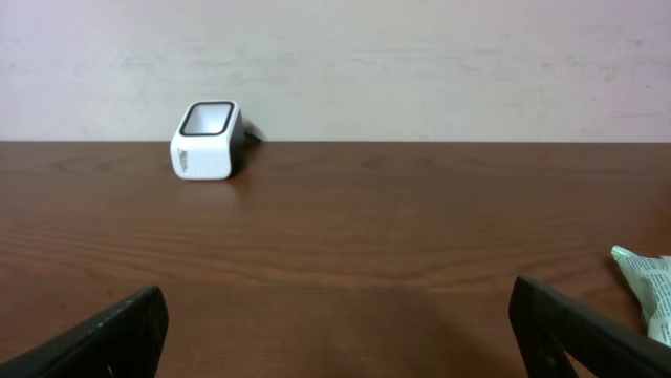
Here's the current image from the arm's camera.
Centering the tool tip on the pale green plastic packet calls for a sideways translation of 10.6 inches to the right.
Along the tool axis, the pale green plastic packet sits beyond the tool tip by 6.5 inches.
